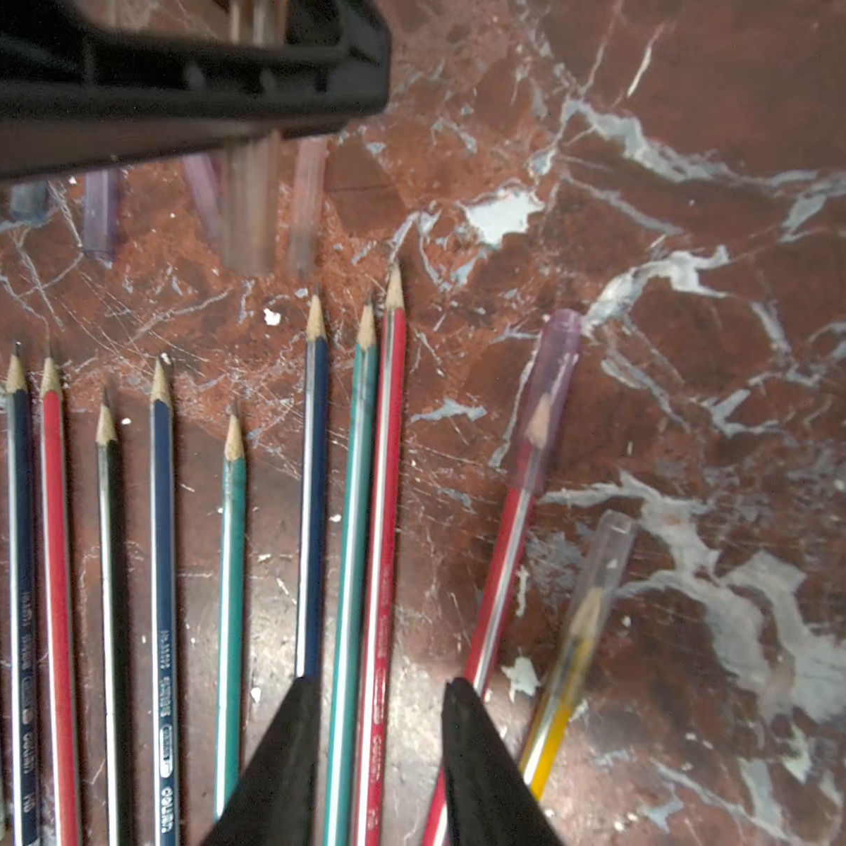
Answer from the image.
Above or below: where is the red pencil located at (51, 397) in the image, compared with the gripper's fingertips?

above

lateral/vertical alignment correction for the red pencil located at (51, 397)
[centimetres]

12.0 cm left and 1.9 cm up

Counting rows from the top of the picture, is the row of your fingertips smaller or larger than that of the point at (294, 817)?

smaller

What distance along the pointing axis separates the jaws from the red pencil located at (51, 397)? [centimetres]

9.6 cm

